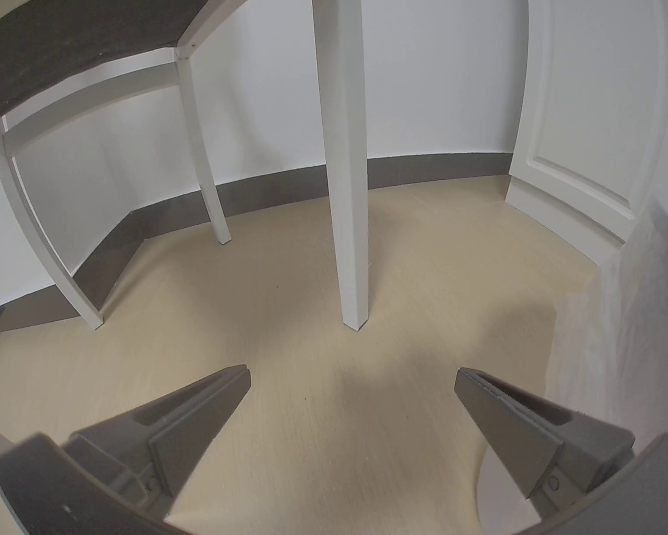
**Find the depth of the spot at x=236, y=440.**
19.6cm

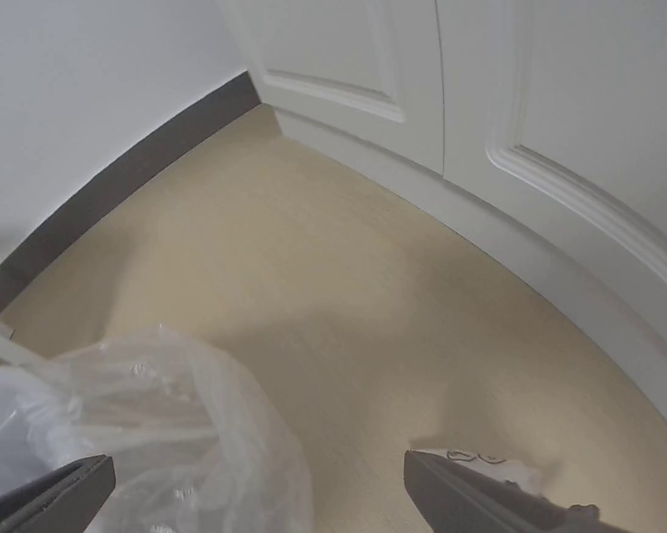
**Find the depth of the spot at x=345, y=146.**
48.3cm

